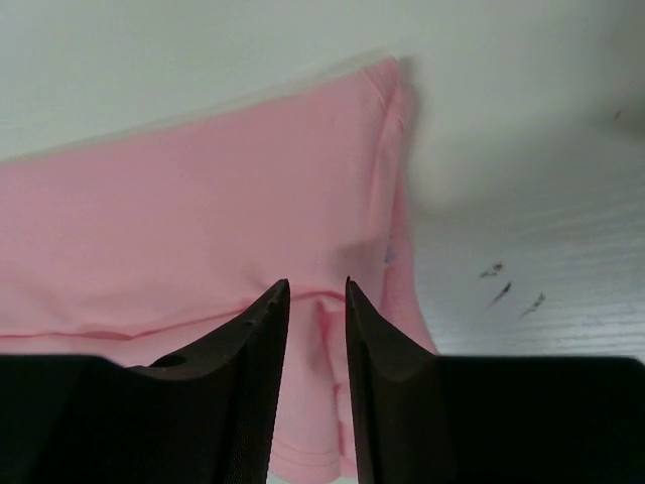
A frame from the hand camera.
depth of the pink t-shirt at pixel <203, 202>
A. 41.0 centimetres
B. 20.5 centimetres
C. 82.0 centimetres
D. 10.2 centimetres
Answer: B
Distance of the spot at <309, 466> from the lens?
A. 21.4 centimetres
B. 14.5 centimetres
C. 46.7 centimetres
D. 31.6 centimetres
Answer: A
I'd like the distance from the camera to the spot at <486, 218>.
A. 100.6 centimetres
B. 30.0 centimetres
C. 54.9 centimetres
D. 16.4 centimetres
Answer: D
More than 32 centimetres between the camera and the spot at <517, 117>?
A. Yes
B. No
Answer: B
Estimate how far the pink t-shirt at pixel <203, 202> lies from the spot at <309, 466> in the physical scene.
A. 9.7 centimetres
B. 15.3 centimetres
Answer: B
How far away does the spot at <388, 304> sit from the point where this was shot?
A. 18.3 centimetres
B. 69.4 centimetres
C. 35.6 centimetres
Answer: A
